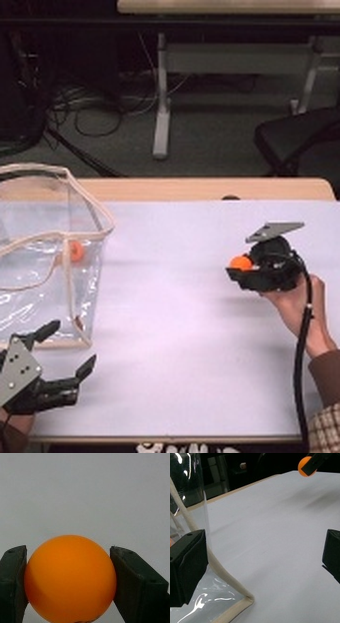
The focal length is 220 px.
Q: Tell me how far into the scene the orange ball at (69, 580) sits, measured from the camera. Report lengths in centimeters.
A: roughly 7.6 cm
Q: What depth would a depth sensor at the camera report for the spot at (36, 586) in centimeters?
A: roughly 7.9 cm
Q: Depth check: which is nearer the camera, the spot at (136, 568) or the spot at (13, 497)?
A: the spot at (136, 568)
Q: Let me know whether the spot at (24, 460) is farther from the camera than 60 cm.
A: no
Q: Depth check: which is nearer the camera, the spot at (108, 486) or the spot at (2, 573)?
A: the spot at (2, 573)
